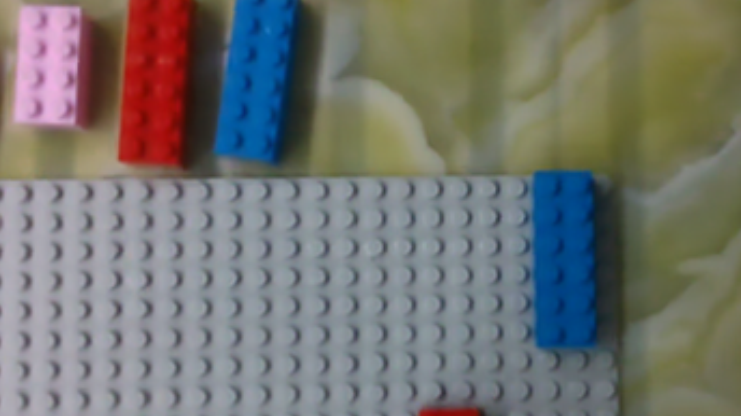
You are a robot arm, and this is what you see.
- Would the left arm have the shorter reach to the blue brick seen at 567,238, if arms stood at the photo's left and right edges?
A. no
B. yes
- A
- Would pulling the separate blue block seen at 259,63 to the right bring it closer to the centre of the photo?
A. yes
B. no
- A
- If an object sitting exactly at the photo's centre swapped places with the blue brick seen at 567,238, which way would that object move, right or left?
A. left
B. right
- B
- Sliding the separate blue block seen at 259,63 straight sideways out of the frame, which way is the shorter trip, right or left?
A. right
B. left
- B
